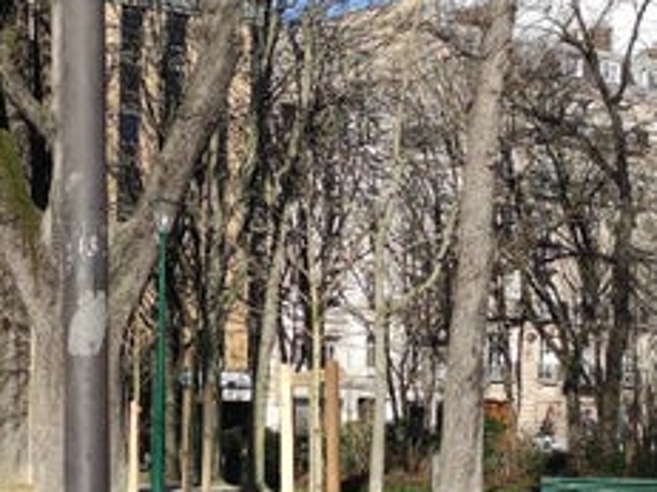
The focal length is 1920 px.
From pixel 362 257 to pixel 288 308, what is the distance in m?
8.08

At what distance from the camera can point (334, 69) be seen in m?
35.2

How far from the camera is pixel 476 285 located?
81.6ft

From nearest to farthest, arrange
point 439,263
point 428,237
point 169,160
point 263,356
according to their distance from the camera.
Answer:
point 169,160 → point 439,263 → point 263,356 → point 428,237

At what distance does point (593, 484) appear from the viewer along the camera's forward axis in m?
25.6

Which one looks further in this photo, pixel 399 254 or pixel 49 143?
pixel 399 254

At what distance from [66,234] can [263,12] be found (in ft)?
89.1

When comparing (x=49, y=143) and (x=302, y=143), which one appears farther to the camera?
(x=302, y=143)

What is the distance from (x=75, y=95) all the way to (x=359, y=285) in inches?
1897

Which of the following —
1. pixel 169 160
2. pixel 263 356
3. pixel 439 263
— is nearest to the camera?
pixel 169 160

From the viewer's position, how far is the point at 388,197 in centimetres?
3147

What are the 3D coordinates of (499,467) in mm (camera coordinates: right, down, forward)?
(2930, 3837, 33809)

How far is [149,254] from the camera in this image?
1925cm

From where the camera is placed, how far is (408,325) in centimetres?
4845

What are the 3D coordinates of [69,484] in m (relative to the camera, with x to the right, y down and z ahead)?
(-0.70, 0.65, 5.19)

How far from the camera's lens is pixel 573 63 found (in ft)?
144

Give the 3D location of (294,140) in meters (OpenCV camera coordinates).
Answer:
(-0.59, -1.81, 33.15)

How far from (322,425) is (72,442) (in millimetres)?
6883

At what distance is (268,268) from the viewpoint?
36143 millimetres

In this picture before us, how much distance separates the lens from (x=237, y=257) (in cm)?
4080

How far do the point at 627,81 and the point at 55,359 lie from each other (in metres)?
16.3

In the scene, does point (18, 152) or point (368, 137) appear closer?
point (18, 152)

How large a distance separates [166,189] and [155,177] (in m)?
0.21
